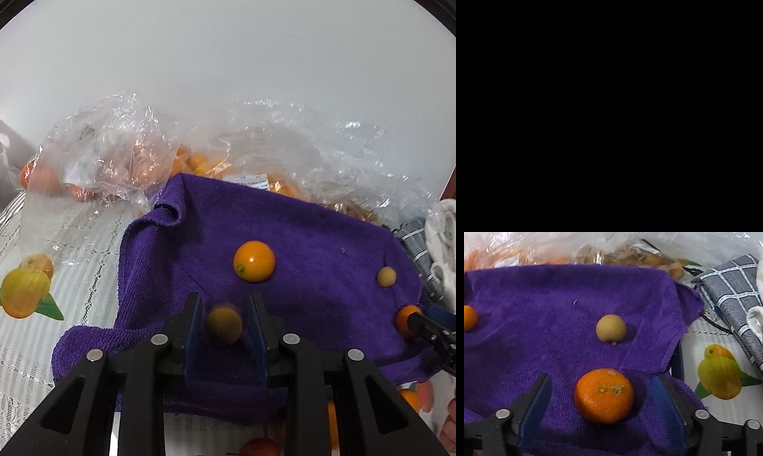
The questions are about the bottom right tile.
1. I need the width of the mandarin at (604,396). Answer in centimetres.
approximately 4.0 centimetres
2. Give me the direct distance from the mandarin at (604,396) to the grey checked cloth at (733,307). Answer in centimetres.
approximately 16.1 centimetres
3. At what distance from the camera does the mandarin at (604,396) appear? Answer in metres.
approximately 0.115 metres
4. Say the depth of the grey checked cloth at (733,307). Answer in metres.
approximately 0.166 metres
